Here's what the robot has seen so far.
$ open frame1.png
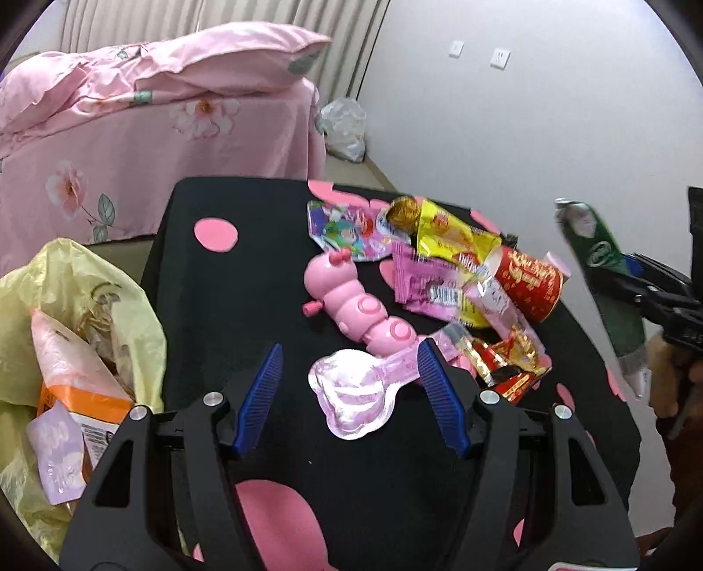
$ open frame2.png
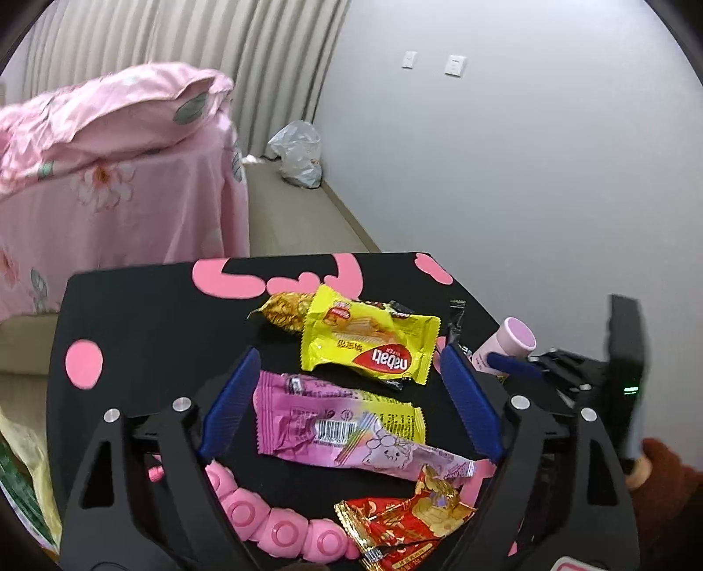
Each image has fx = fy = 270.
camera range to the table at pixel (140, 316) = 0.182 metres
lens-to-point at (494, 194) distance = 0.709 metres
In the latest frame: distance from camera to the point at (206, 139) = 0.332 metres
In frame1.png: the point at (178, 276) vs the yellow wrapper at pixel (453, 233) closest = the point at (178, 276)
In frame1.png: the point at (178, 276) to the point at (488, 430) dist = 0.191 metres
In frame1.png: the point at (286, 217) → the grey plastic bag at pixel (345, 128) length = 1.651 metres
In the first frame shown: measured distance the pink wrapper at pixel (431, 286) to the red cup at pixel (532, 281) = 0.117 metres
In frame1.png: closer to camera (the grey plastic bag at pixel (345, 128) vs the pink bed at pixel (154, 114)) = the pink bed
